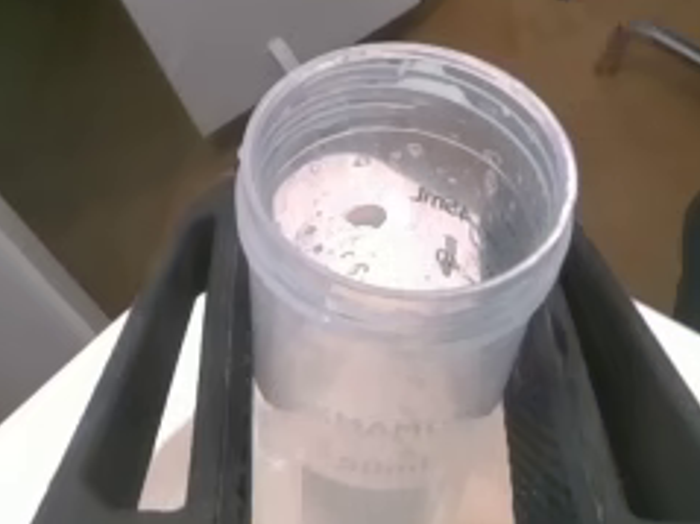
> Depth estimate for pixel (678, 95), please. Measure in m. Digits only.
1.24
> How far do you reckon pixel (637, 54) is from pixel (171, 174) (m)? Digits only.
0.72
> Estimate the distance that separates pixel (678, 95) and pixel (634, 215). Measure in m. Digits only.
0.20
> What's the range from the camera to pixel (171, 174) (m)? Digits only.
1.51
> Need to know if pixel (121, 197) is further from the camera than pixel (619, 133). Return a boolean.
true
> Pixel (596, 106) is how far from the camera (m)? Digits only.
1.27
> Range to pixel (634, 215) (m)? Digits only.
1.14
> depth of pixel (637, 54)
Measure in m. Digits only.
1.30
